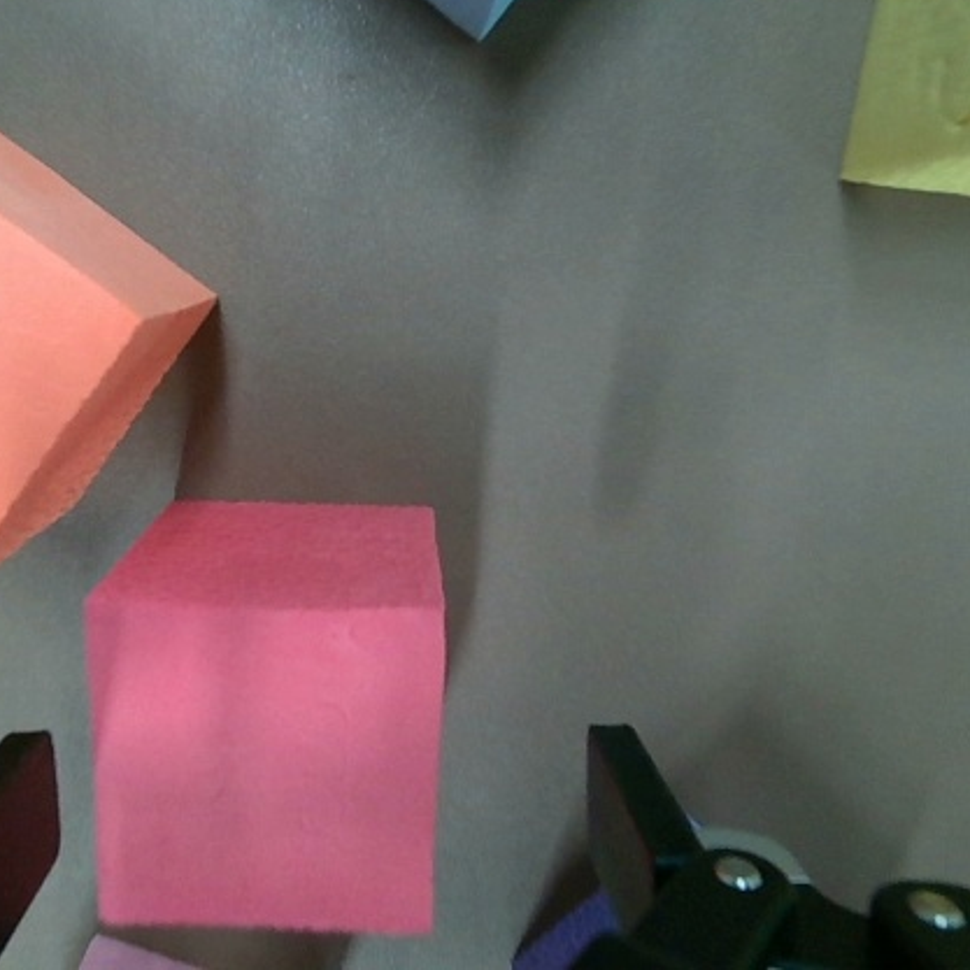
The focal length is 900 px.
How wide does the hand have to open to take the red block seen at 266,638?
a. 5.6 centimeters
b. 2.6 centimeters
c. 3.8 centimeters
a

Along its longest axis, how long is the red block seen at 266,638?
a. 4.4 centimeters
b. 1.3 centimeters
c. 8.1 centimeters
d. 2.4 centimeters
c

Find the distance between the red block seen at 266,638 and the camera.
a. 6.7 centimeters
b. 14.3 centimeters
b

